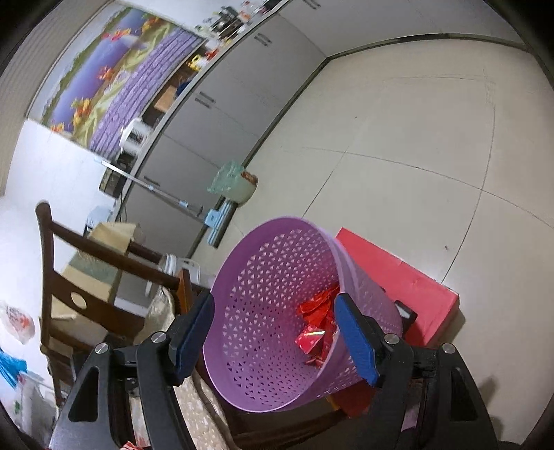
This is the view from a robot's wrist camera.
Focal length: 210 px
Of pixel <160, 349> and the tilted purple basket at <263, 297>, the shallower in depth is pixel <160, 349>.
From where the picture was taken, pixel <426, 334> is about 10 inches away.
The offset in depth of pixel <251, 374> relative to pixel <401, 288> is -3 inches.
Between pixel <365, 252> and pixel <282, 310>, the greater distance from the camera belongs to pixel <365, 252>.
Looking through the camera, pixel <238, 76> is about 49 inches away.
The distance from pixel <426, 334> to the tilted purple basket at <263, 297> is 11 inches.
